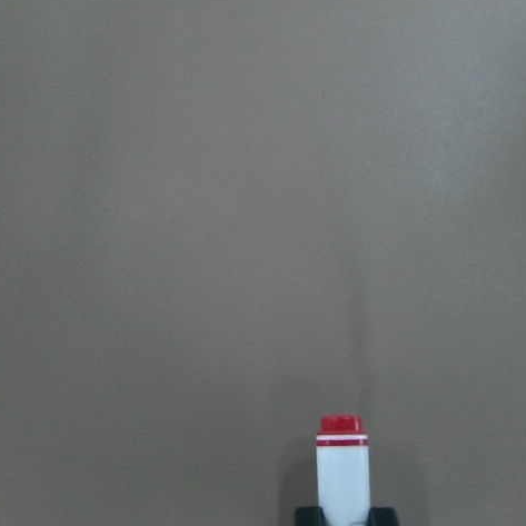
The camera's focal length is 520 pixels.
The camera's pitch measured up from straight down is 19 deg.
